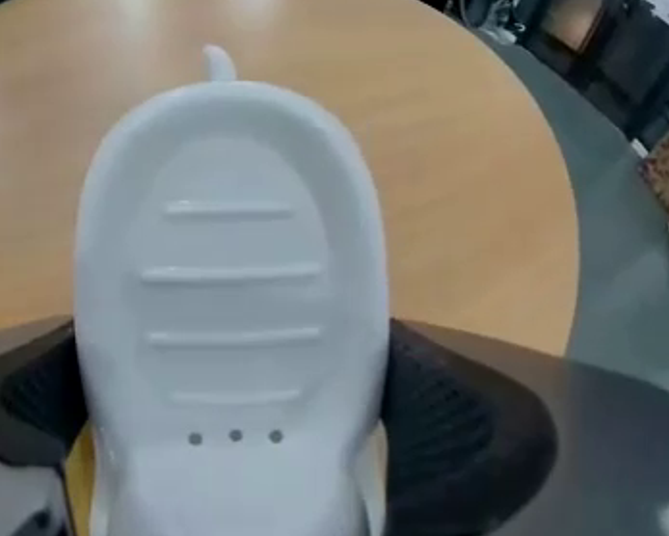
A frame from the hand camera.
Answer this for the image: the spot at pixel <353, 355> closer to the camera than the spot at pixel <461, 280>?
A) No
B) Yes
B)
Give me the range from the camera to the spot at pixel <371, 270>.
A) 77 millimeters
B) 126 millimeters
A)
Give me the depth of the spot at pixel <369, 101>.
A) 468 millimeters
B) 772 millimeters
C) 284 millimeters
D) 172 millimeters
D)
